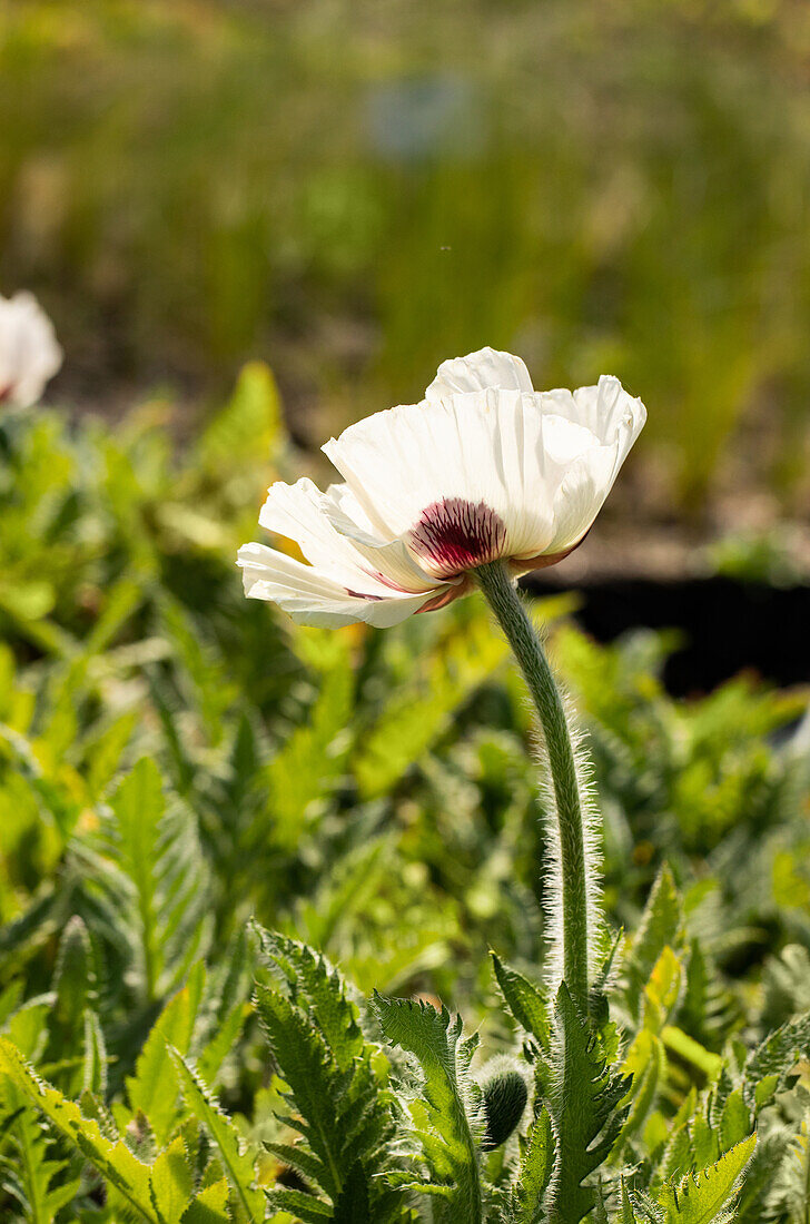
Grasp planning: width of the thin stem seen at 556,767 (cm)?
0.8 centimetres

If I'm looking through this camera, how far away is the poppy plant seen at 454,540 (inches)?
21.4 inches

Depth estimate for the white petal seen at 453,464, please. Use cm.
53.2 centimetres

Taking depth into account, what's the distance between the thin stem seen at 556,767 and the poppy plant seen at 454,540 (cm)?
7.8 centimetres

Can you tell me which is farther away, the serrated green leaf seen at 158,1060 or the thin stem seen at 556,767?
The serrated green leaf

